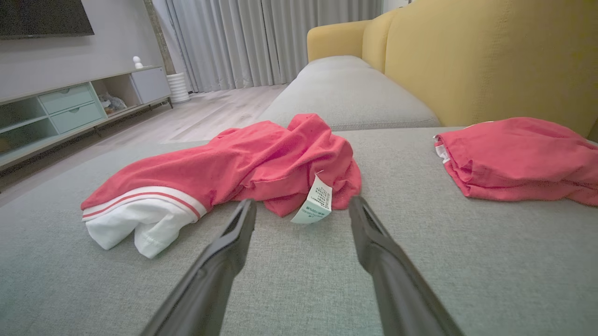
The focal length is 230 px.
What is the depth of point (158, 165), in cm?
25.3
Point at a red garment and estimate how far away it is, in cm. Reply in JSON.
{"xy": [258, 164], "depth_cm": 24.6}
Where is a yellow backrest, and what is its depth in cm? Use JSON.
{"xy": [493, 59], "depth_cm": 47.7}
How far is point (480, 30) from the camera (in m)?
0.488
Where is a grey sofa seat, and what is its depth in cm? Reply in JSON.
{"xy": [376, 108], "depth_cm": 65.5}
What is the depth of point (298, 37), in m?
3.330
